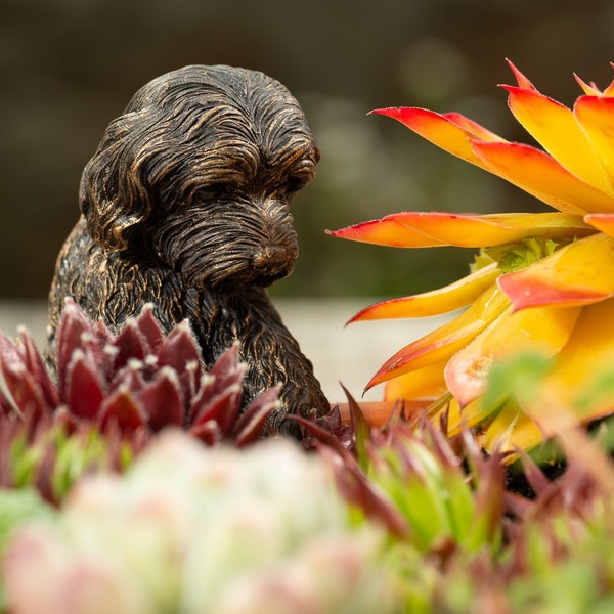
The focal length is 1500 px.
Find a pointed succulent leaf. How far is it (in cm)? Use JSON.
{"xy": [541, 177], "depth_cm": 32.7}
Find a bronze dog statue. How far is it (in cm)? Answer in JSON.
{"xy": [199, 222], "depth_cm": 33.5}
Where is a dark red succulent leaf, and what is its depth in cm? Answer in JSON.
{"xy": [70, 337], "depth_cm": 30.5}
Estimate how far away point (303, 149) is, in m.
0.342
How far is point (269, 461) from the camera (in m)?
0.247
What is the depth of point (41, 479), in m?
0.268
